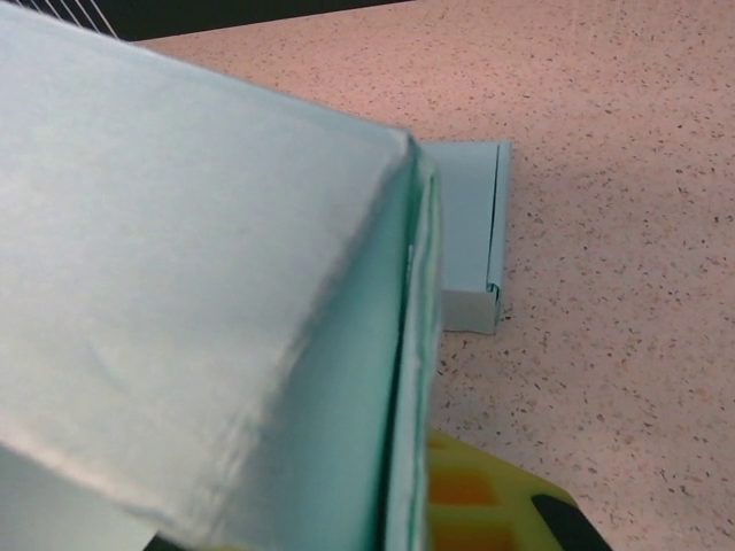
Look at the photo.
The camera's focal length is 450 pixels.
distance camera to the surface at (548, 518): 5.7 centimetres
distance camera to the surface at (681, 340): 21.9 centimetres
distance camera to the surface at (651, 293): 23.5 centimetres
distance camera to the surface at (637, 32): 34.6 centimetres
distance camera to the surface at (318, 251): 7.1 centimetres
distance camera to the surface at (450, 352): 24.1 centimetres
